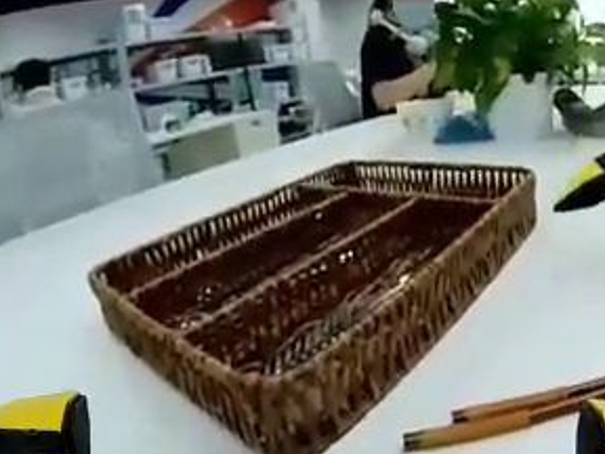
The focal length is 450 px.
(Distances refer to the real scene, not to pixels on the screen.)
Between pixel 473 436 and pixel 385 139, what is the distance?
2.811 ft

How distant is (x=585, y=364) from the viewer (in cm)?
19.4

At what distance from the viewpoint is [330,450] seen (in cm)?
19.1

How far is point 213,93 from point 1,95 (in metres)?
2.154

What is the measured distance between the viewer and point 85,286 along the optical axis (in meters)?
0.458

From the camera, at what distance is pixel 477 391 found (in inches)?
8.06

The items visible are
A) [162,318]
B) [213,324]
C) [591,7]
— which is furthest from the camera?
[591,7]

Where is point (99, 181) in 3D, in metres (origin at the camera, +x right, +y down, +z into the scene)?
(-0.468, -0.095, 0.942)

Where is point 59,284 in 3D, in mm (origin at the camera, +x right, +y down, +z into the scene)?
(-295, 75, 479)

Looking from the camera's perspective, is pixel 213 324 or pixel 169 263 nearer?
pixel 213 324

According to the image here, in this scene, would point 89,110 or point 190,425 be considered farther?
point 89,110

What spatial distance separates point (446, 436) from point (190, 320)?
202 mm

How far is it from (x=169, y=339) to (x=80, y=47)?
4817 millimetres

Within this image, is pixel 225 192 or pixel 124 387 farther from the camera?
pixel 225 192

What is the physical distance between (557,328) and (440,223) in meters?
0.150

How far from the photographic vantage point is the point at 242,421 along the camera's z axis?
195mm

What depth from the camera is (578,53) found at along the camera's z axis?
61.1 centimetres

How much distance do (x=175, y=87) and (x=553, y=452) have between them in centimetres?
431.7

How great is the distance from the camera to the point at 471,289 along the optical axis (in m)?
0.281

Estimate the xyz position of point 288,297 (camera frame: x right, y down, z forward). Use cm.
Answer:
(-0.9, 4.6, 28.5)

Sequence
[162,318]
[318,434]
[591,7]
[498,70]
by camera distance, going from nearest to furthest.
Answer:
1. [318,434]
2. [162,318]
3. [498,70]
4. [591,7]

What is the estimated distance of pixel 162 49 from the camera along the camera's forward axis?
13.463 ft

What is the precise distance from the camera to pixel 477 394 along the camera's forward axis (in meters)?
0.203
